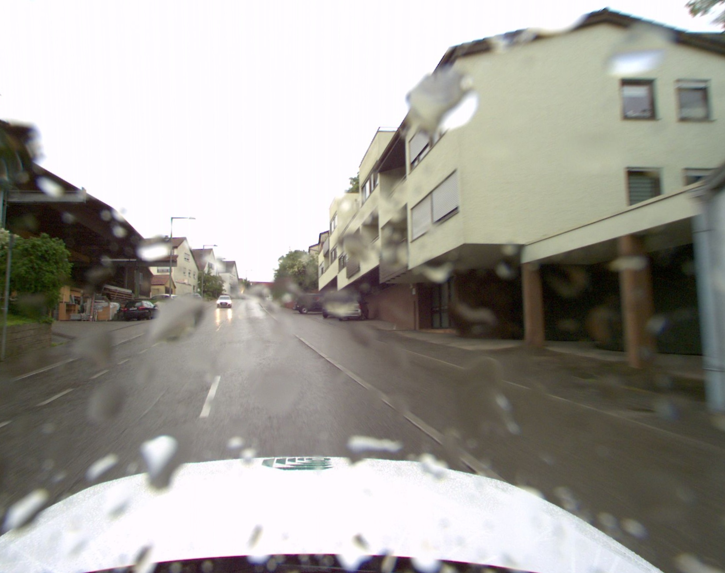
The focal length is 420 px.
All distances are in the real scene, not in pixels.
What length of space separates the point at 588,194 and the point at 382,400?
9.99 meters

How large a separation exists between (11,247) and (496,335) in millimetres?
16647

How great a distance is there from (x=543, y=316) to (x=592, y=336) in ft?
5.41

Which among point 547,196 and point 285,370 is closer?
point 285,370

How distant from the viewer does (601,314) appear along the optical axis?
12890 mm

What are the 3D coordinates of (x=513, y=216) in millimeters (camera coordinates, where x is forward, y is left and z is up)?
(12731, -4032, 1918)

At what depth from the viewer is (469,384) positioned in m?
7.57

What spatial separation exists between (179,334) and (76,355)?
6.82 m

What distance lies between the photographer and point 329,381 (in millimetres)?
7872

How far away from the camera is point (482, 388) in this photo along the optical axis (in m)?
7.25

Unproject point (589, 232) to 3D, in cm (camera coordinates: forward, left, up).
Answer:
(1047, -492, 117)

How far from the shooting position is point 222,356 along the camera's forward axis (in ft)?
36.6

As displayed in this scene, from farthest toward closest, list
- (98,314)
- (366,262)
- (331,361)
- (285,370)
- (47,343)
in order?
(98,314) > (366,262) > (47,343) > (331,361) > (285,370)

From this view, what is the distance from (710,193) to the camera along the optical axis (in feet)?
19.3

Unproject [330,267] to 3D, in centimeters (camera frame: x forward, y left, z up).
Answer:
(4256, 354, 188)

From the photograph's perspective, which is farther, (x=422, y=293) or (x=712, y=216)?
(x=422, y=293)

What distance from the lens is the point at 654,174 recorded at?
45.9 feet

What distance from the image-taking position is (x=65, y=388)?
682 cm

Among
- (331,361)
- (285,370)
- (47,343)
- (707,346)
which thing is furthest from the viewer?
(47,343)

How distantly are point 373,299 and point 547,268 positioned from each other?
51.8ft

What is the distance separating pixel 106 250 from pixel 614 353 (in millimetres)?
42741

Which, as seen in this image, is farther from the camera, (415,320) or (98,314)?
(98,314)

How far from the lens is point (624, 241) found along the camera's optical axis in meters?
9.59
